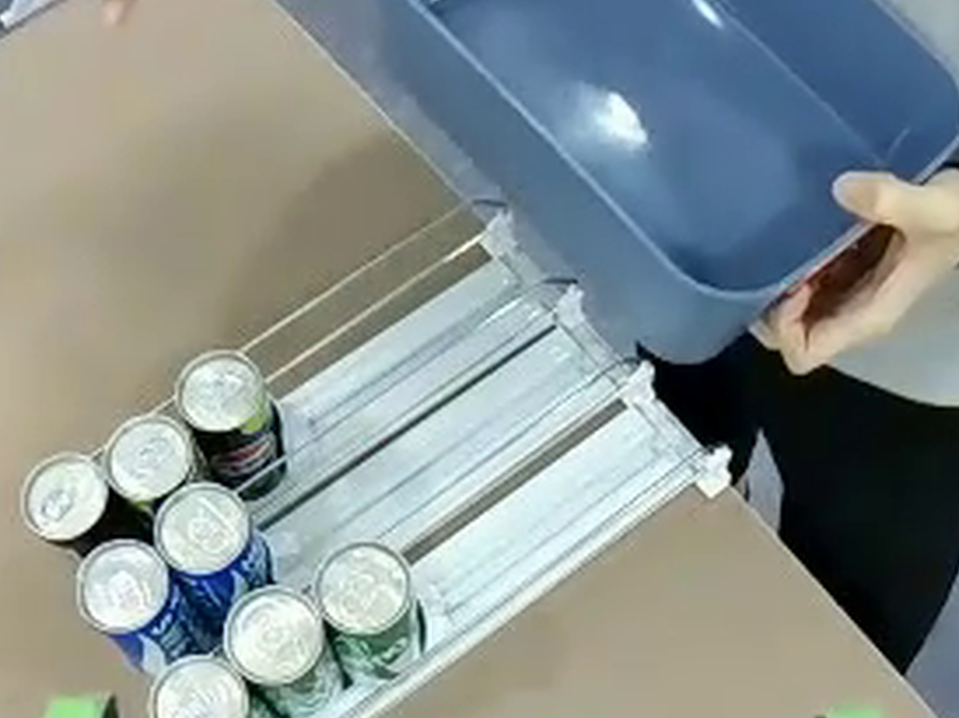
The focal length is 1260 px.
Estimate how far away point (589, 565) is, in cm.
79.0
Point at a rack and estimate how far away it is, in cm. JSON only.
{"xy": [470, 432], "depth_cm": 82.9}
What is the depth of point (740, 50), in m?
0.65
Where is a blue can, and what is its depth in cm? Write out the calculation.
Position in the image: (215, 548)
Opposite edges: (175, 577), (255, 526)
Apparent span = √((255 − 175)² + (577 − 526)²) = 95 px
Actual span ≈ 5.1 cm
Depth = focal length × actual span / apparent span = 1260 × 5.1 / 95 = 67.6 cm
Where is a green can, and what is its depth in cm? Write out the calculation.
Position in the image: (369, 607)
Opposite edges: (326, 627), (419, 596)
Apparent span = √((419 − 326)² + (627 − 596)²) = 98 px
Actual span ≈ 5.1 cm
Depth = focal length × actual span / apparent span = 1260 × 5.1 / 98 = 65.6 cm
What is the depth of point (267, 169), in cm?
93.3
